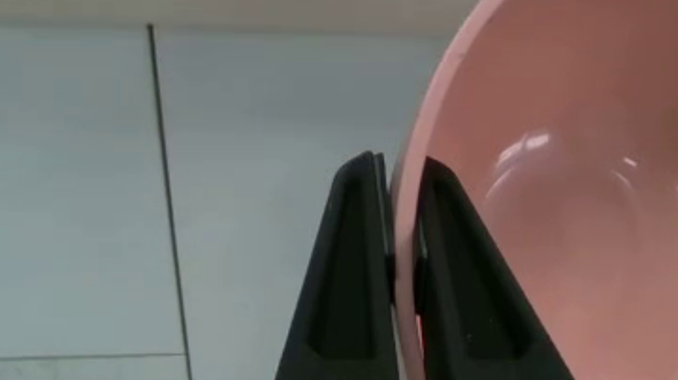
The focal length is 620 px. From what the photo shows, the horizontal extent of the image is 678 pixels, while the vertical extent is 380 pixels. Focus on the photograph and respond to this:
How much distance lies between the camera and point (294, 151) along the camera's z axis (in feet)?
0.964

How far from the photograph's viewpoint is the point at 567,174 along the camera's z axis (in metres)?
0.156

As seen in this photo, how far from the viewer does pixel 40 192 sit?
29.8 centimetres

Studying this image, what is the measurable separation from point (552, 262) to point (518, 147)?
0.102ft

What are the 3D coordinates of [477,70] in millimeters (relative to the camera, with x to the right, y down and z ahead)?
(29, -25, 130)

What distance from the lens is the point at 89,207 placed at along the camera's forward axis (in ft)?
0.999

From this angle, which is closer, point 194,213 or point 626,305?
point 626,305

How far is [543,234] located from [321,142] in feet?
0.501

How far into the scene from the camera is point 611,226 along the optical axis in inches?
6.22

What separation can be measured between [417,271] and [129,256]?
0.260 metres

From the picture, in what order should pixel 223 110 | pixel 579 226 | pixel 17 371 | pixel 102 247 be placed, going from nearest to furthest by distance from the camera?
pixel 579 226
pixel 223 110
pixel 102 247
pixel 17 371

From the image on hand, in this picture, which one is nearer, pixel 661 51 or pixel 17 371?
pixel 661 51

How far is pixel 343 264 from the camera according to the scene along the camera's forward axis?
89mm

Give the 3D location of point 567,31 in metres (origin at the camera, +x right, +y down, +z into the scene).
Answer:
(0.049, -0.034, 0.130)

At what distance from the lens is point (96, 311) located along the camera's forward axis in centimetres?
34.4

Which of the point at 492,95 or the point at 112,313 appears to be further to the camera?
the point at 112,313

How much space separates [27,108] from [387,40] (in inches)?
6.22

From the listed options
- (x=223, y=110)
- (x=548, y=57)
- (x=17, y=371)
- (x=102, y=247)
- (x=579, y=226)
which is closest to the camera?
(x=548, y=57)

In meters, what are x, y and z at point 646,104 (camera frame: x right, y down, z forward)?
(0.075, -0.021, 0.148)

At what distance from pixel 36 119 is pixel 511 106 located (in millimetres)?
218

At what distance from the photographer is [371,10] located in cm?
24.1

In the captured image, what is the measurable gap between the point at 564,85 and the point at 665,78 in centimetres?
2.3

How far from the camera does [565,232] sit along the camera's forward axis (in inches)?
6.17
